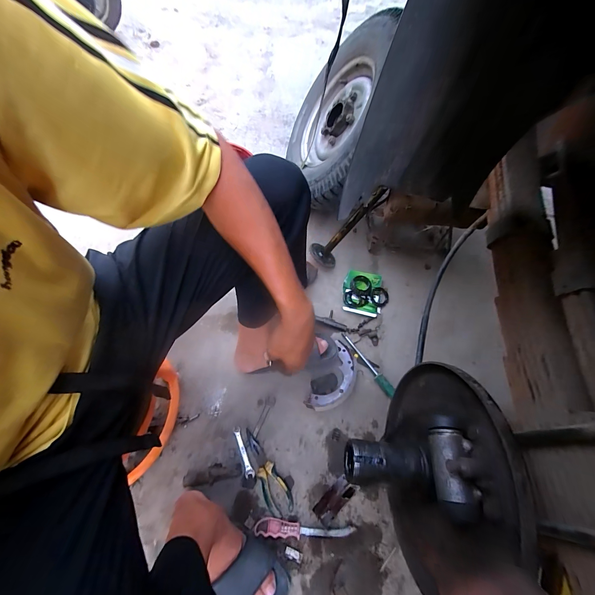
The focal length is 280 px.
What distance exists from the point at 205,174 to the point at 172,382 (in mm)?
511

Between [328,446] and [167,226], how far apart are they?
0.604 m

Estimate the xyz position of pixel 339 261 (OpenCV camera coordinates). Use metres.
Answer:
(0.144, -0.124, 0.956)

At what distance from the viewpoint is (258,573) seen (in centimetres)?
53.8

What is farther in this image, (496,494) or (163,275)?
(163,275)

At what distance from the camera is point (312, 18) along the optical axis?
2.044m

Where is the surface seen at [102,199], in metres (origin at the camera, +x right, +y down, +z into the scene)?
(-0.175, -0.088, 0.248)

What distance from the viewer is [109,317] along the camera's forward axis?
410 millimetres

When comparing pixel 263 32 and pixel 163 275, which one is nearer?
pixel 163 275

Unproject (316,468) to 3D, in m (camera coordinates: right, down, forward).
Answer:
(0.045, 0.405, 0.654)

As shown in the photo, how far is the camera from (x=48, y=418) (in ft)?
1.049

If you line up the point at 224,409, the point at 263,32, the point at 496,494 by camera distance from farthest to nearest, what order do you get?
the point at 263,32, the point at 224,409, the point at 496,494

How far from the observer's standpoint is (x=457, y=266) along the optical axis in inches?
36.97

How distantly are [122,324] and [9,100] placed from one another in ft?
1.001

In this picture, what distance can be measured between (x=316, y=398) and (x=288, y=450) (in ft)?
0.455

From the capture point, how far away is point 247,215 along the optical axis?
329 millimetres

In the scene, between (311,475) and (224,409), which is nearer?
(311,475)

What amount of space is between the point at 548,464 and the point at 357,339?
564mm

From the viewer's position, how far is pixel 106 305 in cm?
41.0

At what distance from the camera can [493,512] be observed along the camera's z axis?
21.9cm

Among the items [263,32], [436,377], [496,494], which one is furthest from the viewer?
[263,32]

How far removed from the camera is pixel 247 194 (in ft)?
1.059

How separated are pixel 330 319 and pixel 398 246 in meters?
0.392
